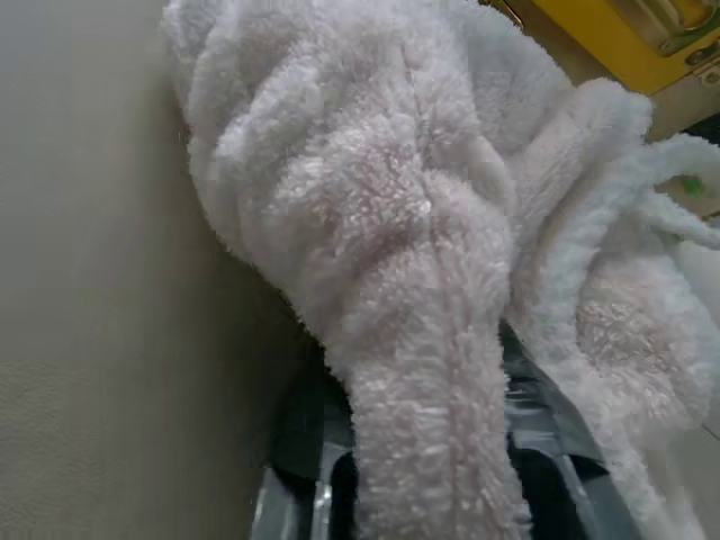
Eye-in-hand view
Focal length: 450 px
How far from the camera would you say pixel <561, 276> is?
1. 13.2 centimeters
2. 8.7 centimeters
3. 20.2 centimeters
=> 2
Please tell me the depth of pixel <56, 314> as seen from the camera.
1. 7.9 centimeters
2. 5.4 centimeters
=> 1
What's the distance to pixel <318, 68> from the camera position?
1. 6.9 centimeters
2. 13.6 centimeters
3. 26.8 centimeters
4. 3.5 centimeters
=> 1
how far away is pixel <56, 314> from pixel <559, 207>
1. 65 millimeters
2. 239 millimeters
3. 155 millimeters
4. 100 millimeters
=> 4
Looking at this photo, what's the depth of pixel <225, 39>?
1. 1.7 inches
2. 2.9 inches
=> 2
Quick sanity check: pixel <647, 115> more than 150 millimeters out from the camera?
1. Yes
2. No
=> 2
